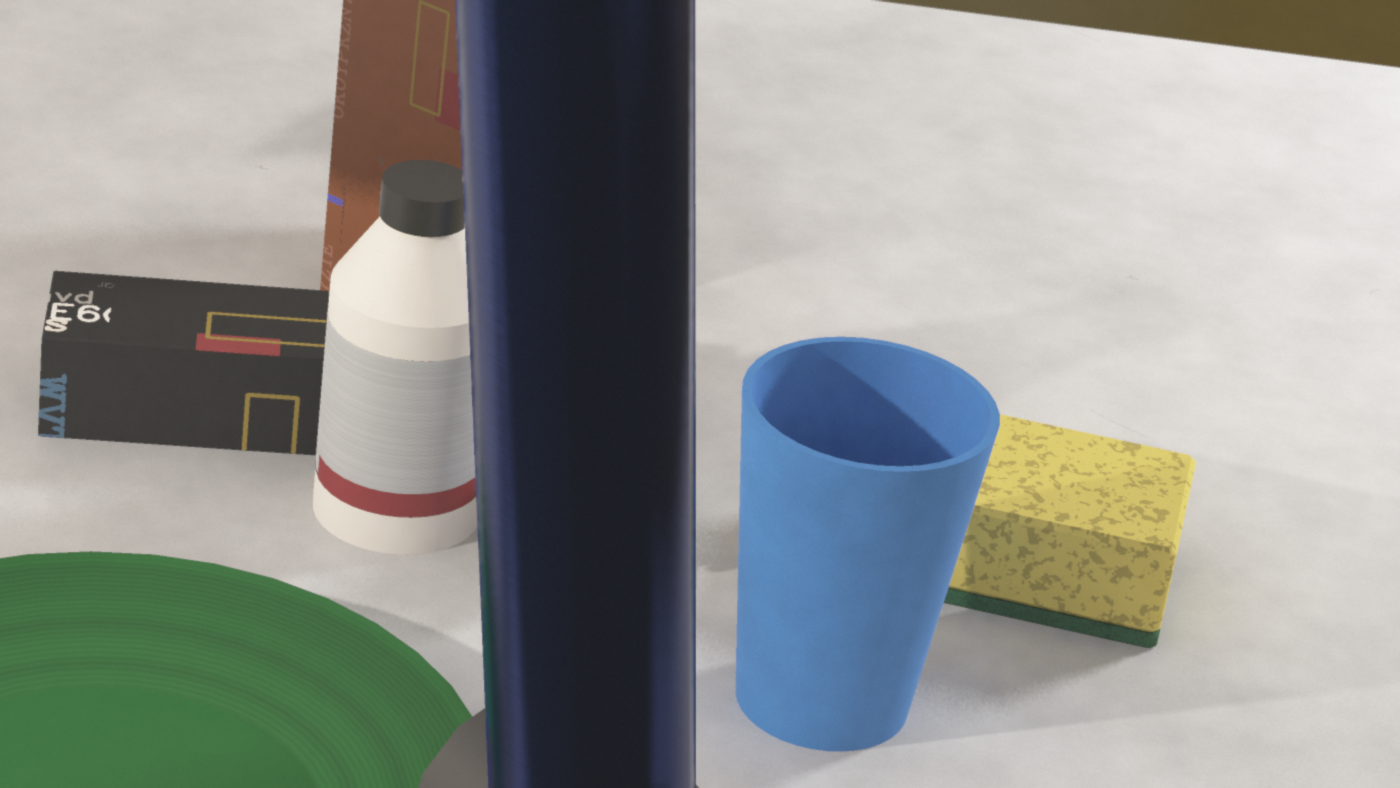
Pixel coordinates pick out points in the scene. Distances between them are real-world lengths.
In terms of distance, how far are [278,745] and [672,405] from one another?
0.386m

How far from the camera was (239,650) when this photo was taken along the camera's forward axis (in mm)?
1205

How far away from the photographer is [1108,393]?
56.72 inches

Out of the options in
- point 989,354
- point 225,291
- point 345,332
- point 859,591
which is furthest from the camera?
point 989,354

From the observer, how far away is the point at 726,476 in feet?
4.445

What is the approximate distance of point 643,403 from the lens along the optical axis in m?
0.820

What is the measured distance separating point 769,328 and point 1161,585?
9.28 inches

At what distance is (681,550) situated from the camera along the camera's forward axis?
2.802 ft

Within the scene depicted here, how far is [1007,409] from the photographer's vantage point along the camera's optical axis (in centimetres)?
142.1

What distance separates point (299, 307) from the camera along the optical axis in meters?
1.340

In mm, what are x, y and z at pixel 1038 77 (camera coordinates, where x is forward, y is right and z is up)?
(1679, 150, 141)

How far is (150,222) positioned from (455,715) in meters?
0.365

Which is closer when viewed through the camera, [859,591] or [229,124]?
[859,591]

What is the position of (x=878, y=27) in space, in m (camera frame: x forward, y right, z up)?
(1.705, 0.081, 0.165)

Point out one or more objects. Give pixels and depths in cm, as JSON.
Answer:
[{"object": "cup", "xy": [849, 531], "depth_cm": 116.3}, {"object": "bottle", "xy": [400, 374], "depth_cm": 125.0}]

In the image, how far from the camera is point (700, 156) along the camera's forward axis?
1572 mm

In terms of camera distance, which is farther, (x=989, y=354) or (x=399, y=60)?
(x=989, y=354)

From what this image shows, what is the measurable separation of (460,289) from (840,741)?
0.638 ft
